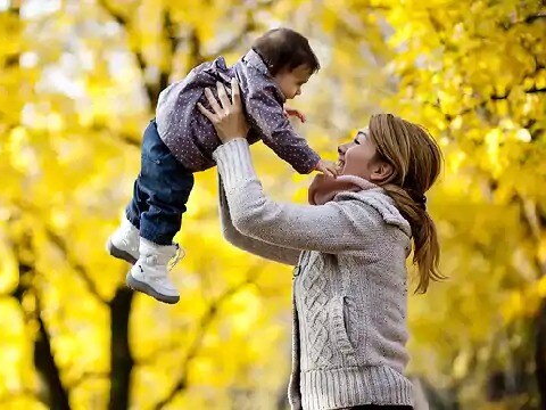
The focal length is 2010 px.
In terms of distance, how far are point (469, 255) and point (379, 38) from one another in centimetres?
292

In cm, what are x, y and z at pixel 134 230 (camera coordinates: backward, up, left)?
(-563, -7, 39)

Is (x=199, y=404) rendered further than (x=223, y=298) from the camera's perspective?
Yes

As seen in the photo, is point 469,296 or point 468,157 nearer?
point 468,157

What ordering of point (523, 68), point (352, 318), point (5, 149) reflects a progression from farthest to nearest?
point (5, 149) → point (523, 68) → point (352, 318)

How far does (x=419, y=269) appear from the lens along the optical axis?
5.28 metres

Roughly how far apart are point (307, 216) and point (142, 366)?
9958mm

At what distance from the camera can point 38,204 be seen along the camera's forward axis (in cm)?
1255

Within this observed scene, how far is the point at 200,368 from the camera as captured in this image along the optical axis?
14.7 metres

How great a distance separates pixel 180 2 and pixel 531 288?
3.17 metres

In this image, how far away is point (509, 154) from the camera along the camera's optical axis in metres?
9.20

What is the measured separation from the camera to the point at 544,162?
9.96 m

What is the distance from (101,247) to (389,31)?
324 cm

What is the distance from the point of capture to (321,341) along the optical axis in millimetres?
4865

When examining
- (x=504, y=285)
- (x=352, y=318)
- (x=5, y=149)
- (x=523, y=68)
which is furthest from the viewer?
(x=504, y=285)

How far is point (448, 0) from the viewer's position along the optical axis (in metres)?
9.27

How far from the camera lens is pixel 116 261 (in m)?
13.6

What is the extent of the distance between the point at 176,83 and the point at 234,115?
33 cm

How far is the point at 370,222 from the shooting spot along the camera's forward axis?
490 centimetres

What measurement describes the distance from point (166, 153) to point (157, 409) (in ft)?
31.4

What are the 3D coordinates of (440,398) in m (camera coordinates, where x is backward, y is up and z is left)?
(-28.76, -2.76, -2.40)

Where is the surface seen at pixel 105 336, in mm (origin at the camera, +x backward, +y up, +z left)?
(-14586, -954, 1219)

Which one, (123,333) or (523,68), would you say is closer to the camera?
(523,68)
